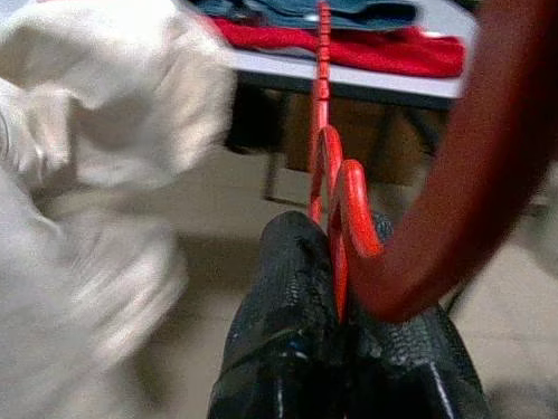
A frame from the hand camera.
Q1. Work out how far the spot at (270, 258) is from the camera's viewpoint. Answer in inches. Roughly is fine.
A1. Roughly 3 in.

Q2. Looking at this photo, what's the depth of the spot at (443, 371), in inches? Roughly is fine.
A2. Roughly 2 in.

Q3. Report the depth value at the spot at (294, 215). Answer in inches. Roughly is fine.
A3. Roughly 3 in.

Q4. depth from camera for the spot at (479, 260)
Answer in inches. Roughly is fine.
A4. Roughly 2 in.

Q5. From the camera, how far is the spot at (408, 243), in inches? Roughly is fine.
A5. Roughly 2 in.

Q6. For the spot at (289, 276) and the spot at (495, 86), how much farther from the camera is the first, in inches? Roughly is fine.
A6. Roughly 1 in.

